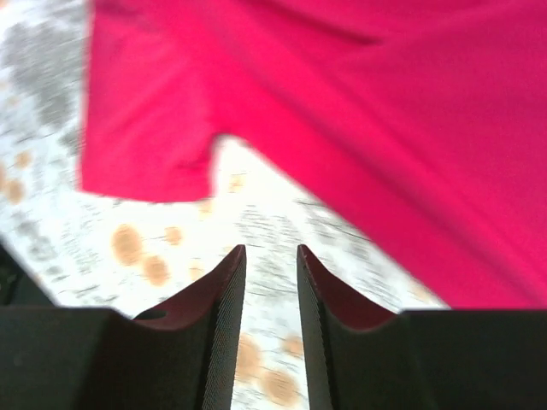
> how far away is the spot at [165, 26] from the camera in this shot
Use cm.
28.8 cm from the camera.
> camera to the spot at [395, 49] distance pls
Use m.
0.209 m from the camera.
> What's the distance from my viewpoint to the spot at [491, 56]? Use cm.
Around 18.9 cm.
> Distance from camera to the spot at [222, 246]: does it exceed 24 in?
No.
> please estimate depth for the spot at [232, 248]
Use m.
I'd estimate 0.274 m.
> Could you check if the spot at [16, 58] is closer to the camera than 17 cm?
No.
